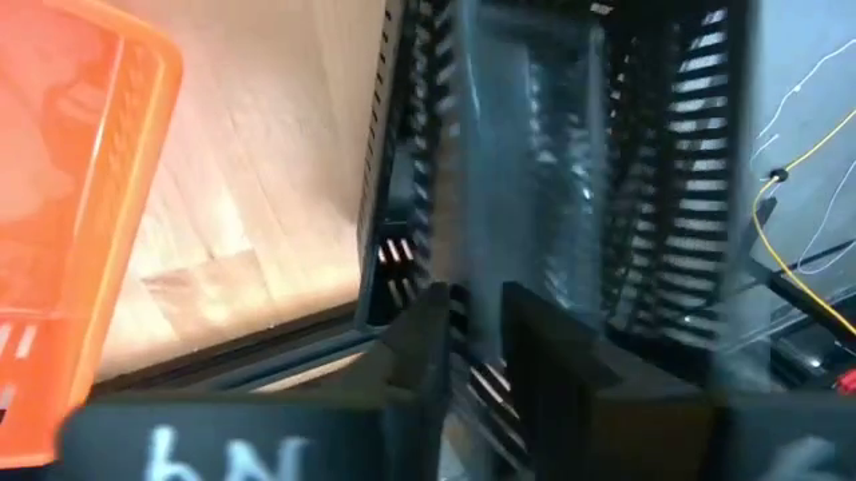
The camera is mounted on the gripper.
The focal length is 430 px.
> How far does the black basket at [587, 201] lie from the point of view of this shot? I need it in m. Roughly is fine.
About 0.16 metres from the camera.
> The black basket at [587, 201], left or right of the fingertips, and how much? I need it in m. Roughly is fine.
About 0.05 metres right.
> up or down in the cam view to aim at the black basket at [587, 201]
Shift up, then it points at the black basket at [587, 201].
